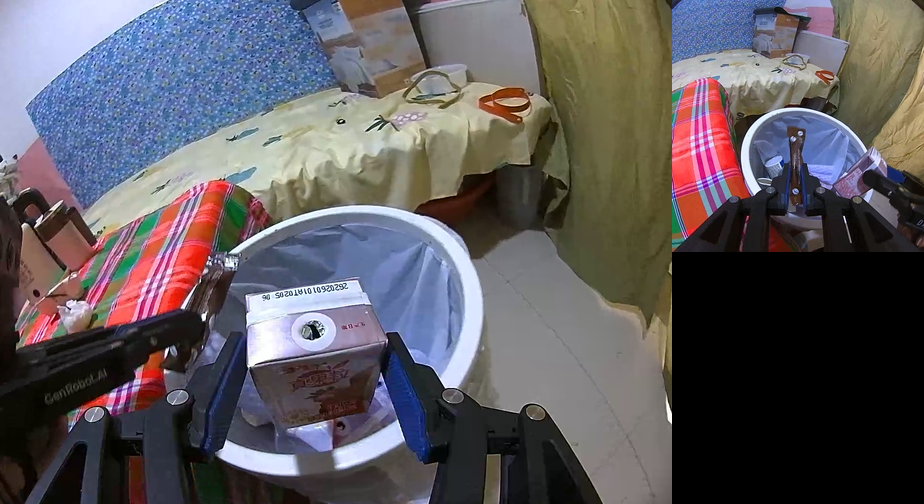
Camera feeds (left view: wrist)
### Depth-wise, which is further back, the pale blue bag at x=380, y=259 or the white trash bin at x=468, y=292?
The more distant is the pale blue bag.

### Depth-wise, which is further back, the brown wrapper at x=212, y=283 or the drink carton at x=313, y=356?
The more distant is the brown wrapper.

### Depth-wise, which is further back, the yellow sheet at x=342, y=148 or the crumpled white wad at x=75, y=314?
The more distant is the yellow sheet.

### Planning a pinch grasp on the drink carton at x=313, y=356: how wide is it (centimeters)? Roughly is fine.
Probably around 5 centimeters.

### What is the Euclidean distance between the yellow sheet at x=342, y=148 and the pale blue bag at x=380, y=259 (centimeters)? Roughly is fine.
The distance is about 44 centimeters.

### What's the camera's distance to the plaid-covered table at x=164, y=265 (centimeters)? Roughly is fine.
Estimated at 33 centimeters.

